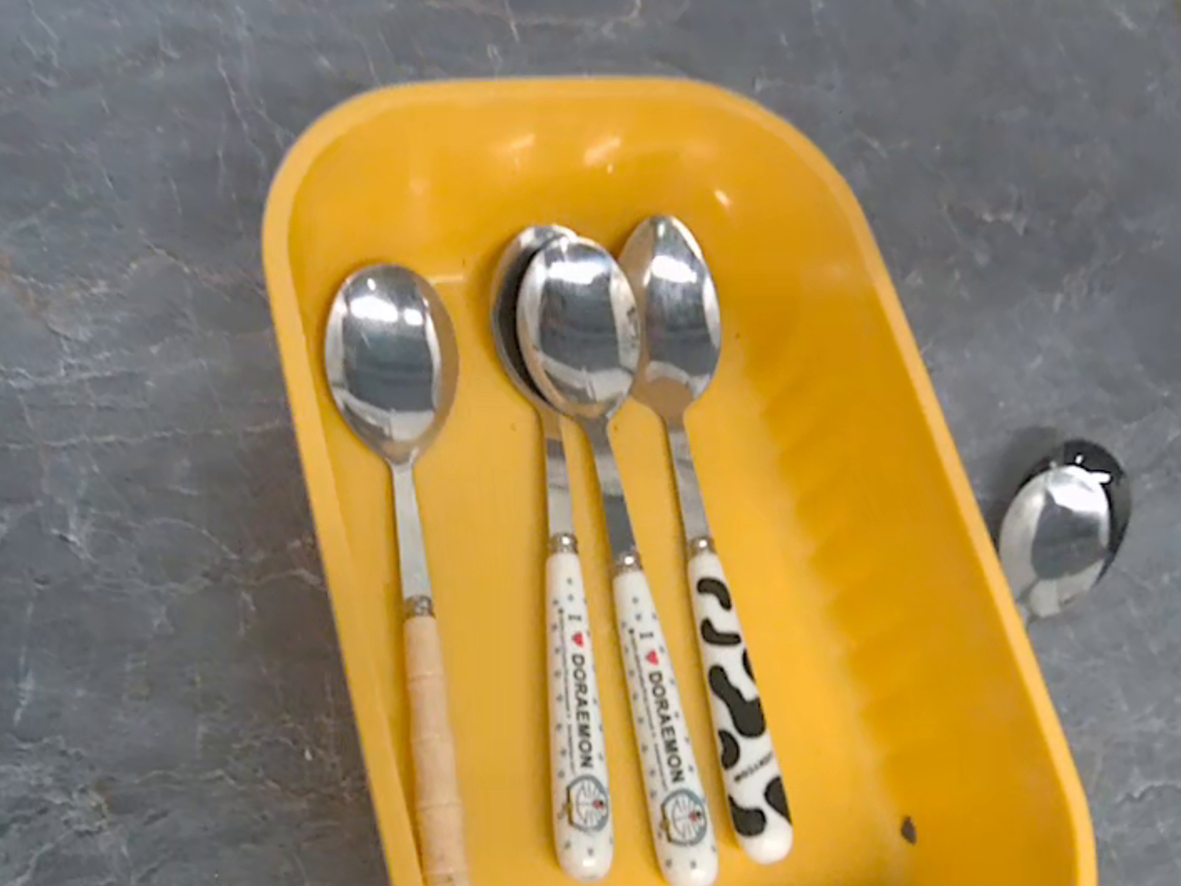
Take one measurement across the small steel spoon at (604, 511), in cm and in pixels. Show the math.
Actual size ~ 16.1 cm
Edges: (566, 237), (651, 838)
Size in the image = sqrt((651 - 566)**2 + (838 - 237)**2) = 607 px
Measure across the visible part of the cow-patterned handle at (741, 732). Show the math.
Actual size ~ 8.5 cm
Edges: (700, 546), (770, 861)
Size in the image = sqrt((770 - 700)**2 + (861 - 546)**2) = 323 px
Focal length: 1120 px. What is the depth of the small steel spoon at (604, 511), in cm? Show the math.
Depth = focal length * actual size / size in the image = 1120 * 16.1 / 607 = 29.7 cm
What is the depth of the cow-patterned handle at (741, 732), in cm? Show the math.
Depth = focal length * actual size / size in the image = 1120 * 8.5 / 323 = 29.5 cm
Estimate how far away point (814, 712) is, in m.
0.328
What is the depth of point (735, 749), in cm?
30.5
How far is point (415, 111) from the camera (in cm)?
28.4
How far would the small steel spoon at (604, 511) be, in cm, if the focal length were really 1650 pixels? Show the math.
Depth = focal length * actual size / size in the image = 1650 * 16.1 / 607 = 43.8 cm
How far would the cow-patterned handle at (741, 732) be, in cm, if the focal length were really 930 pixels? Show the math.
Depth = focal length * actual size / size in the image = 930 * 8.5 / 323 = 24.5 cm
